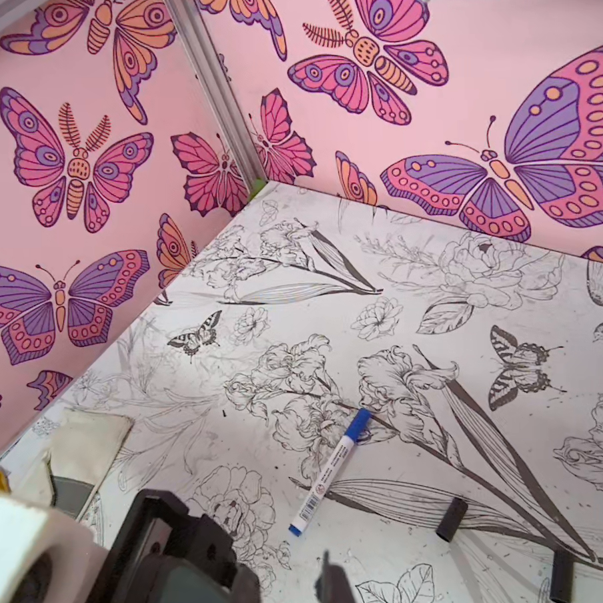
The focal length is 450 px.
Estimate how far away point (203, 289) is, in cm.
70.6
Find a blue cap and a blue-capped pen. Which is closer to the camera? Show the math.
Blue cap: at (361, 417), depth: about 46.9 cm
Blue-capped pen: at (299, 523), depth: about 42.7 cm
Compare the depths: 42.7 < 46.9
Closer to the camera: blue-capped pen
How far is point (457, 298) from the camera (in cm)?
52.7
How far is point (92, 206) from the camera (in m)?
0.693
